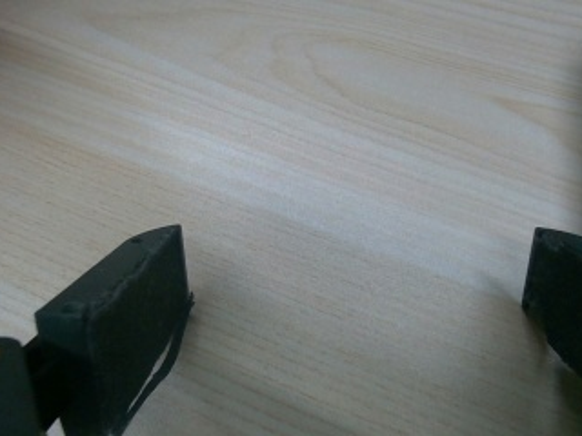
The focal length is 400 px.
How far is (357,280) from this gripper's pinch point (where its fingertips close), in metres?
0.01

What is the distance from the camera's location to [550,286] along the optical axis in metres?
0.08

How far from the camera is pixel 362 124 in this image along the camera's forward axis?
0.426ft

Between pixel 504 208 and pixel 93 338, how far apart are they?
0.11 m

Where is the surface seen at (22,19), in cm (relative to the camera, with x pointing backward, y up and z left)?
(-16.4, 7.9, 10.6)

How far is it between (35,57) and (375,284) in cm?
14.9

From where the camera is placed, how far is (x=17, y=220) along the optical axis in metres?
0.12

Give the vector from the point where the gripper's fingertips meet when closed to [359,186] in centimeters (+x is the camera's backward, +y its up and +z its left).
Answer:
(-0.7, 1.8, -0.3)

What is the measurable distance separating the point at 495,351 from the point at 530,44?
120 mm

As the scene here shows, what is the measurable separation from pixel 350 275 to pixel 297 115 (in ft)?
0.19

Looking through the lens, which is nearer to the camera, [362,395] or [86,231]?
[362,395]

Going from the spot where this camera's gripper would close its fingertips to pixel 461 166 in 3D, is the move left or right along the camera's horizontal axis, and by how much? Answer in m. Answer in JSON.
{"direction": "right", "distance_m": 0.036}

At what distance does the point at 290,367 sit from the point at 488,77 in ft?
0.40

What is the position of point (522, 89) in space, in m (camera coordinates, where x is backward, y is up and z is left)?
(-0.133, 0.045, -0.082)

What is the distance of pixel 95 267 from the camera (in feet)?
0.23

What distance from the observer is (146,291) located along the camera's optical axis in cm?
7.2

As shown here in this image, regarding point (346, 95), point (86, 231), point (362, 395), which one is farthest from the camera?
point (346, 95)

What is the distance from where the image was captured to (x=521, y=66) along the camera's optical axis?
0.457ft

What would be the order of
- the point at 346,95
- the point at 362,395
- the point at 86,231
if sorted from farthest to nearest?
the point at 346,95, the point at 86,231, the point at 362,395

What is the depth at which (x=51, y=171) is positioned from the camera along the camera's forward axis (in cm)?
12.7

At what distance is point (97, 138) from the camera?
0.13 m

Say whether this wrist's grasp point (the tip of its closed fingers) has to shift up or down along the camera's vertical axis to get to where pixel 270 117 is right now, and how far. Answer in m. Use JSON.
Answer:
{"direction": "up", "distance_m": 0.042}

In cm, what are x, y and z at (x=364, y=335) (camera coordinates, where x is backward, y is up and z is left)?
(-9.7, -2.9, -1.9)

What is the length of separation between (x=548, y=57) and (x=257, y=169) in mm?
118

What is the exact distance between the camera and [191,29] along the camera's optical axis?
157 mm

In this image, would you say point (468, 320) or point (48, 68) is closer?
point (468, 320)

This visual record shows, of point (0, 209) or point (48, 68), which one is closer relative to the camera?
point (0, 209)
